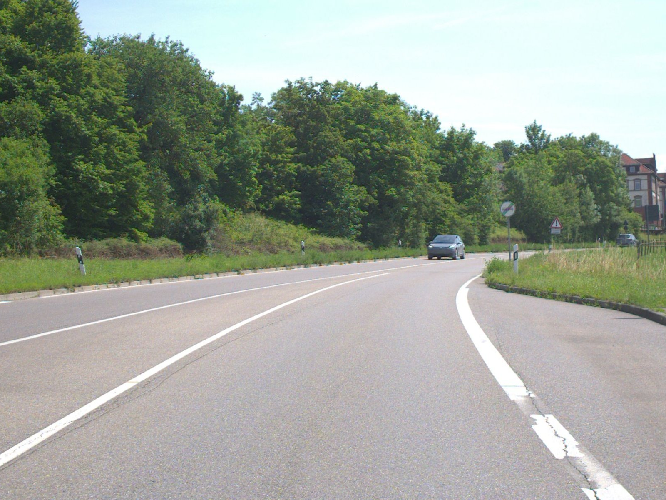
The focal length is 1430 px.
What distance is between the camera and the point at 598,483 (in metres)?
8.88

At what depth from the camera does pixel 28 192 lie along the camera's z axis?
49.0m

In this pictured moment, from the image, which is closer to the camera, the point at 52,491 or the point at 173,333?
the point at 52,491

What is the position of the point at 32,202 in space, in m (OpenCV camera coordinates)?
(-10.31, -1.63, 49.07)

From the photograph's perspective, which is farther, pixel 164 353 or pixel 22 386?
pixel 164 353

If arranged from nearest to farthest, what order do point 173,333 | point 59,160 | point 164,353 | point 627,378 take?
point 627,378 → point 164,353 → point 173,333 → point 59,160

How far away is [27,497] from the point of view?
831 cm

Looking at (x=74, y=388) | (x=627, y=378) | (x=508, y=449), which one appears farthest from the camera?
(x=627, y=378)

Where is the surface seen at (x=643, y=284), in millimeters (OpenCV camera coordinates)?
(6639, 726, 30447)

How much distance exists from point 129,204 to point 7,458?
53917 millimetres

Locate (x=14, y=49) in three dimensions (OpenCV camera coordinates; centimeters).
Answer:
(-1234, -773, 5541)

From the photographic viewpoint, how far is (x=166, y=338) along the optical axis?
2073 centimetres

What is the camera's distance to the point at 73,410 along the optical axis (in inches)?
488

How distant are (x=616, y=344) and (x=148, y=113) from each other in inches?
1892

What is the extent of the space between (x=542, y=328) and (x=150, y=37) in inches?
2013

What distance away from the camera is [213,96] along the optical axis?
228 ft

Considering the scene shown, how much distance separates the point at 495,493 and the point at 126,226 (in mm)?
58971

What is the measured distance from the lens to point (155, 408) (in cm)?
1256

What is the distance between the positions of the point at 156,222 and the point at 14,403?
174ft

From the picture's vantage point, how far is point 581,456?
10008 mm

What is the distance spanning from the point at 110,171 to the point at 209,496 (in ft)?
172

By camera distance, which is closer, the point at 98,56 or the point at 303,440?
the point at 303,440

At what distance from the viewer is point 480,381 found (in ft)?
48.9
